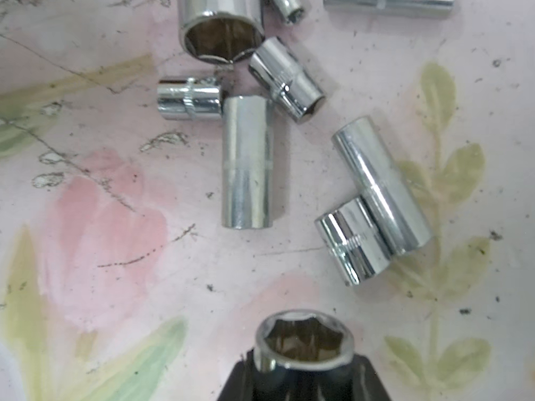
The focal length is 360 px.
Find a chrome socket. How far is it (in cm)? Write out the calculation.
Location: (276, 66)
Opposite edges: (258, 48), (312, 113)
Span in the image = √((312 - 258)² + (113 - 48)²) = 85 px
True span ≈ 3.0 cm
Distance from the camera = focal length × true span / span in the image = 360 × 3.0 / 85 = 12.7 cm
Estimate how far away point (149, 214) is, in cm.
15.4
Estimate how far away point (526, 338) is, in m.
0.132
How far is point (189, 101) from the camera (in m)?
0.137
